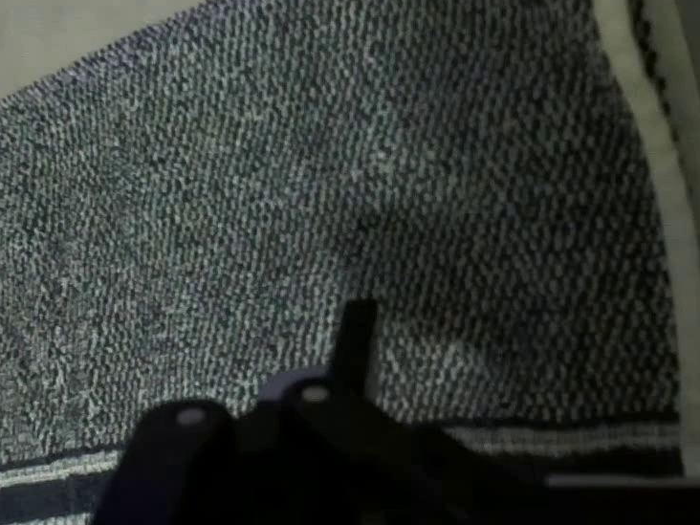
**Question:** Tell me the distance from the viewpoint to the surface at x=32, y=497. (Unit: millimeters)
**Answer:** approximately 263 mm

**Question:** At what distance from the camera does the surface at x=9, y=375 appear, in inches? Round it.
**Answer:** approximately 11 in

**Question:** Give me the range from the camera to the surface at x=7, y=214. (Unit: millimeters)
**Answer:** approximately 265 mm

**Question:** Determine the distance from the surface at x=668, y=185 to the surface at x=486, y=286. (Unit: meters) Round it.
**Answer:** approximately 0.05 m

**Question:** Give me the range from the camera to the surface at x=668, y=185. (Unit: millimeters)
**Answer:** approximately 147 mm

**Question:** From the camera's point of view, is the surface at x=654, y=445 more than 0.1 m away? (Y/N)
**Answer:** Y

